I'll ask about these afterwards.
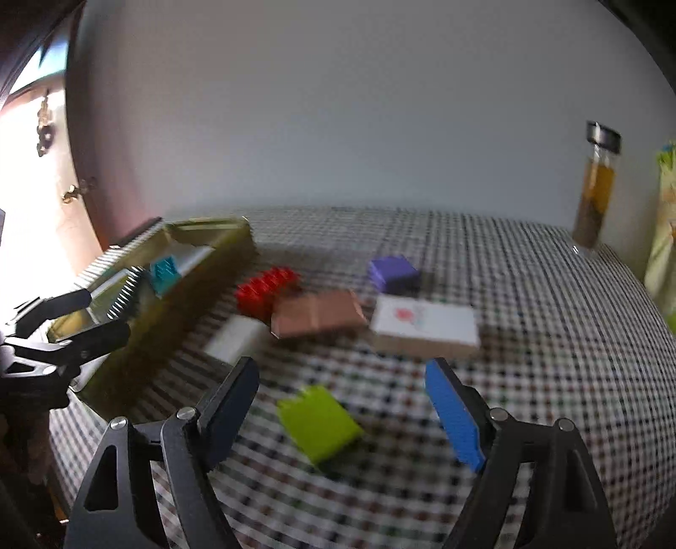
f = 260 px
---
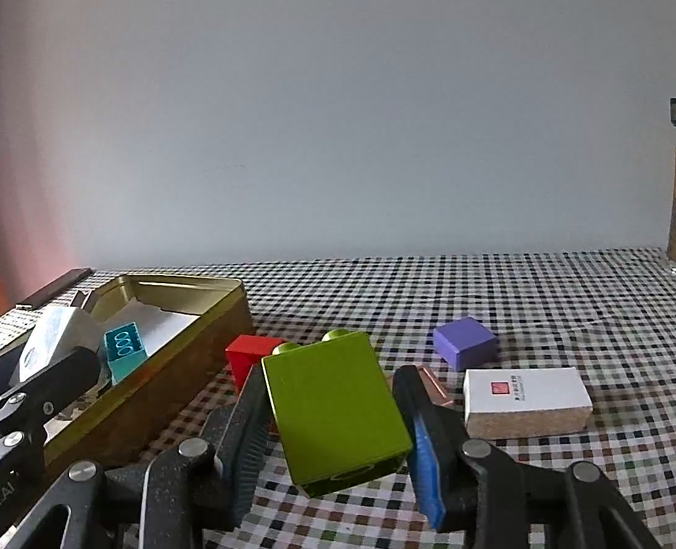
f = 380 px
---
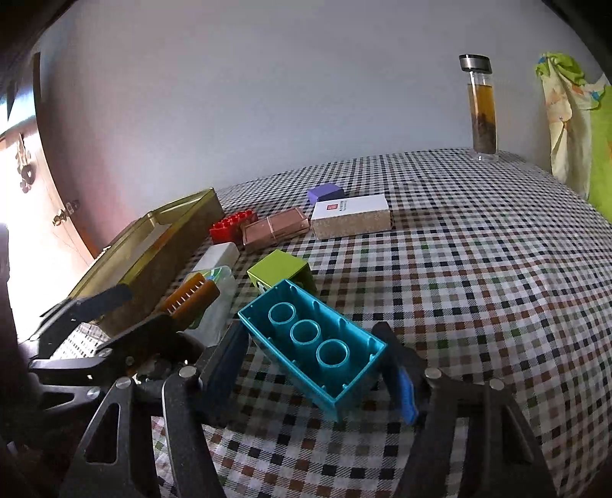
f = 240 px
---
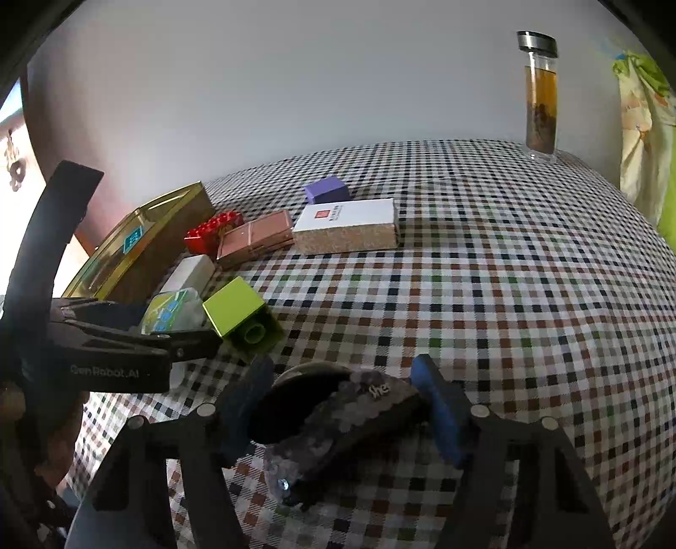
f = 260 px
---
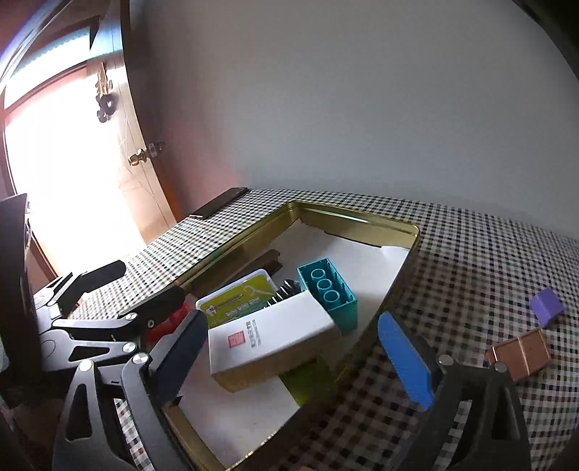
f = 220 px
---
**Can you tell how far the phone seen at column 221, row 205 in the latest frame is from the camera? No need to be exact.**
About 52 cm from the camera.

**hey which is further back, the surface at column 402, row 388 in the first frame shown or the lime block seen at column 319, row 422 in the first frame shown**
I think the surface at column 402, row 388 in the first frame shown.

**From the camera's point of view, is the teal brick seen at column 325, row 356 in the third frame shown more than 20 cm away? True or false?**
False

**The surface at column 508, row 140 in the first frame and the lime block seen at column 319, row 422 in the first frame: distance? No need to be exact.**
That's roughly 45 cm.

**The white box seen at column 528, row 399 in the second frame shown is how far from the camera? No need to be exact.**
19 cm from the camera.

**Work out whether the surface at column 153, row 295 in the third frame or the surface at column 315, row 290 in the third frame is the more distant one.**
The surface at column 153, row 295 in the third frame lies farther out.

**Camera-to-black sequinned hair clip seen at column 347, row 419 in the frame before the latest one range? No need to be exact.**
Maybe 8 cm.

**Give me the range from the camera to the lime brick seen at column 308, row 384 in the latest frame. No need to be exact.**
Maybe 12 cm.

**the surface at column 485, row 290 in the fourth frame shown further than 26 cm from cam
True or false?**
False

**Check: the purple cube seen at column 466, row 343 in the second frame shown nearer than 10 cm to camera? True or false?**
False

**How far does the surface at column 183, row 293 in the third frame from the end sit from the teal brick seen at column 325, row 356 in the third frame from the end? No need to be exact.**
Approximately 12 cm.

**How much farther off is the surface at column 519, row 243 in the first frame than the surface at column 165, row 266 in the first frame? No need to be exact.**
That's about 6 cm.

